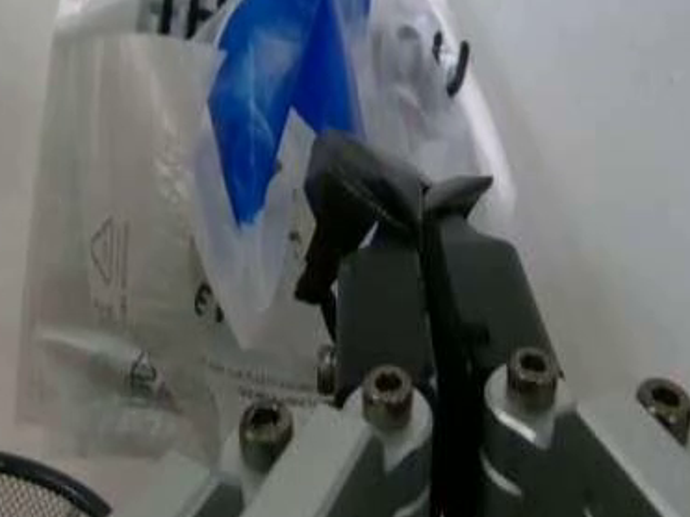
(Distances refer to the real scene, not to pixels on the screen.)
Point column 51, row 284 and point column 523, row 375 are 41.7 cm apart.
Point column 451, row 26 and point column 104, row 397 are 31.9 cm apart.
Point column 585, row 214 and point column 86, row 427 are 37.9 cm apart.
The image puts point column 585, row 214 at a depth of 41.4 cm.
